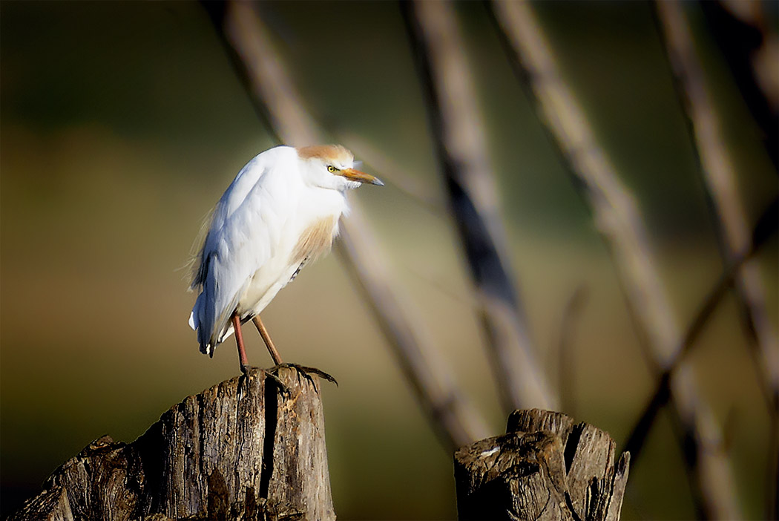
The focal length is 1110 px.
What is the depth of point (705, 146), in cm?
153.6
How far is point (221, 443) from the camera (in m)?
0.955
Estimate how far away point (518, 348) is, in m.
1.478
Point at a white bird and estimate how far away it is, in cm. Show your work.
Pixel: (267, 237)
Edges: (200, 350), (329, 145)
Span in pixels = √((329 - 200)² + (350 - 145)²) = 242 px
True span ≈ 29.0 cm
Depth = focal length × true span / span in pixels = 1110 × 29.0 / 242 = 133.0 cm
